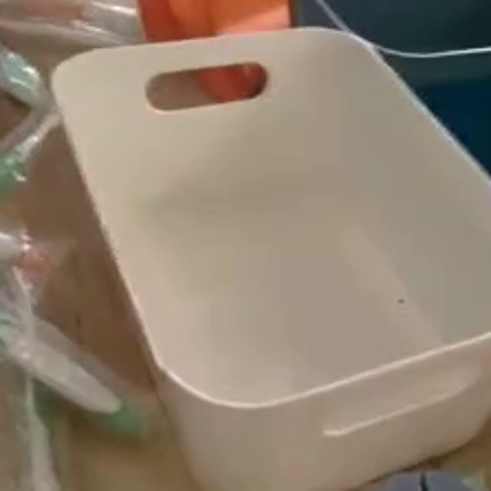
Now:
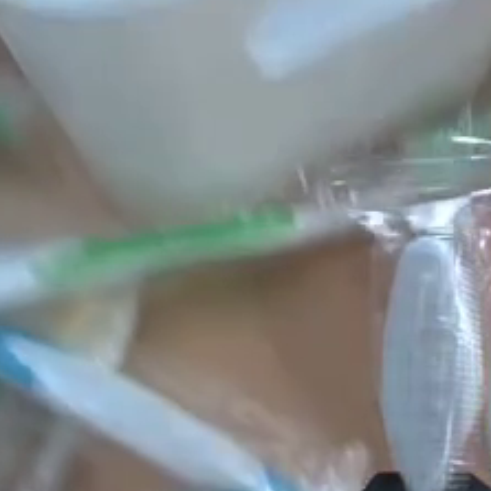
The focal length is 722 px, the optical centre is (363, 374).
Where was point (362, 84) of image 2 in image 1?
[387, 446]
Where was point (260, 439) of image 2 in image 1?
out of view
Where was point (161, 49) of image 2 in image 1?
[268, 430]
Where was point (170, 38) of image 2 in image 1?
[275, 425]
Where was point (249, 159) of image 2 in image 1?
[305, 484]
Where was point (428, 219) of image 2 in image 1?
out of view
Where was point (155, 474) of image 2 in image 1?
out of view
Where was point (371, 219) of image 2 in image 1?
out of view
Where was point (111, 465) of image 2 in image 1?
out of view
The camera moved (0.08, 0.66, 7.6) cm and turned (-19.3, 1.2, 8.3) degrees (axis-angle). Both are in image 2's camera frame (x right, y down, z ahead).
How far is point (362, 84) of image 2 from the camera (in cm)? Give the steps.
Match in image 1: (387, 446)
Lens distortion: small
With the camera's turn undone = (387, 446) rotated by (19.3, -1.2, -8.3) degrees = (365, 197)
Shift in y = 197 - 84 = 113 px
Pixels from centre = 197 - 374 = -177 px
Depth = (focal length · move down - pixels from centre · move ahead) / shift = (722 · 0.66 - (-177) · 7.6) / 113 = (476.52 - (-1345.2)) / 113 = 1821.72 / 113 = 16.1 cm
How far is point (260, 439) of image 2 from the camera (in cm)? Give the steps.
Match in image 1: out of view, so can't triangulate
Estimated depth ≈ 16.8 cm
